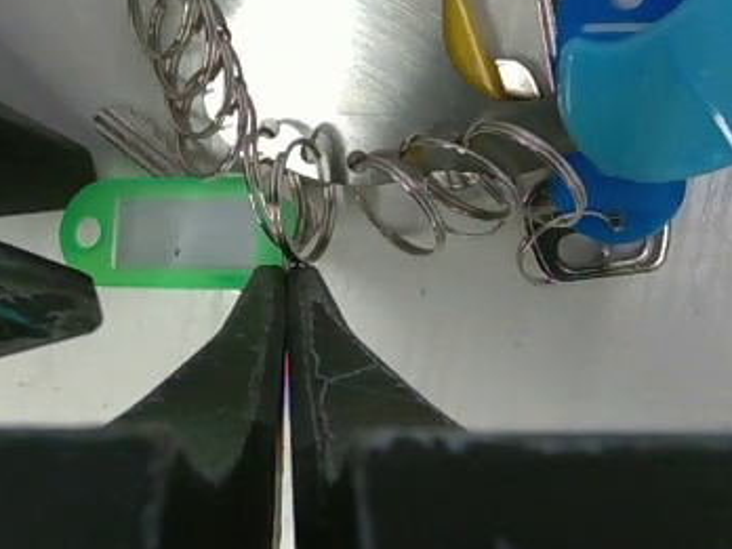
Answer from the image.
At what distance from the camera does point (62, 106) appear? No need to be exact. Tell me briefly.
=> It's 17 centimetres away.
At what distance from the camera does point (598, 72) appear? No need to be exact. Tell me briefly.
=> It's 14 centimetres away.
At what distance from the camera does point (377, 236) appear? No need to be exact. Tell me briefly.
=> It's 16 centimetres away.
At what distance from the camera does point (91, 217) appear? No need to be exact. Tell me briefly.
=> It's 16 centimetres away.
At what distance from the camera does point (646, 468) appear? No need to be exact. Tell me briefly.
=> It's 4 centimetres away.
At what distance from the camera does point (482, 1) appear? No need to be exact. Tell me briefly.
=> It's 14 centimetres away.
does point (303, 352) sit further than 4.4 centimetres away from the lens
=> Yes
